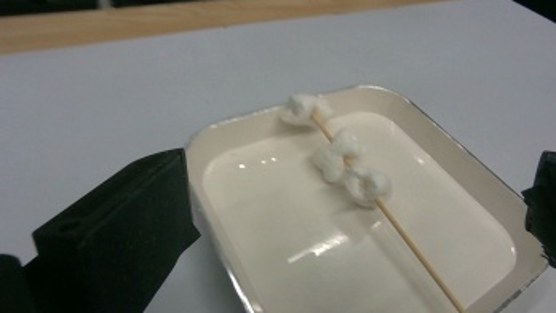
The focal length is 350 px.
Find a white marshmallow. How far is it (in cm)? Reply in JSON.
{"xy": [305, 104], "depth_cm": 20.3}
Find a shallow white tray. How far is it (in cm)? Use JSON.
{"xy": [334, 283], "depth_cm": 15.6}
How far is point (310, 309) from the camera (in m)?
0.15
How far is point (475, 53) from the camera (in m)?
0.34
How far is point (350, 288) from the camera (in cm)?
15.6
